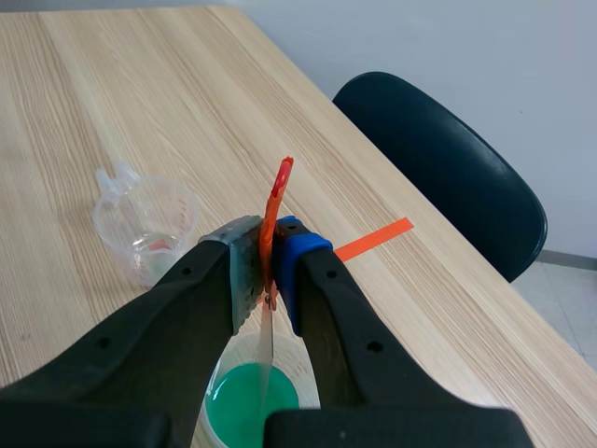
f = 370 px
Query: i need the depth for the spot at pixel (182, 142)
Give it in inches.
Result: 20.8 in.
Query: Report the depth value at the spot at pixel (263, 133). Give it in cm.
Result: 57.9 cm.
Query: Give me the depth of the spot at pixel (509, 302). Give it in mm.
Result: 485 mm.
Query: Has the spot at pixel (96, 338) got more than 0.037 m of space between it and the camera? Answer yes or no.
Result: Yes.
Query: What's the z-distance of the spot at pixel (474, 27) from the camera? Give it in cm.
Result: 84.0 cm.
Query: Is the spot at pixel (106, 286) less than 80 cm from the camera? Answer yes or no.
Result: Yes.
